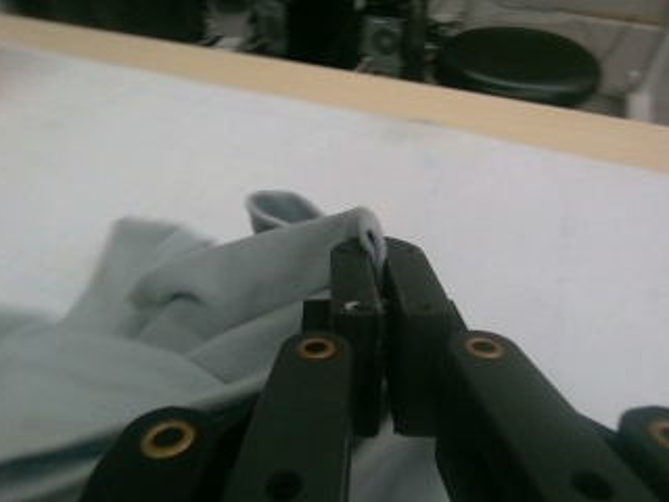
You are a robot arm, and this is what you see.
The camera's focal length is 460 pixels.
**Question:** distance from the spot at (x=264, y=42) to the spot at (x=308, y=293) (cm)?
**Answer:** about 151.9 cm

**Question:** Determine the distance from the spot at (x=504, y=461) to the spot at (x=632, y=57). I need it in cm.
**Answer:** about 201.9 cm

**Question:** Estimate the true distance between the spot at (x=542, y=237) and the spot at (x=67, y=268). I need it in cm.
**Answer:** about 24.4 cm

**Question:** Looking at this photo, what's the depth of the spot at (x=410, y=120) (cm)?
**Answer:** about 31.1 cm

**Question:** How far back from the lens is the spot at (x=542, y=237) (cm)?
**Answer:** about 23.3 cm

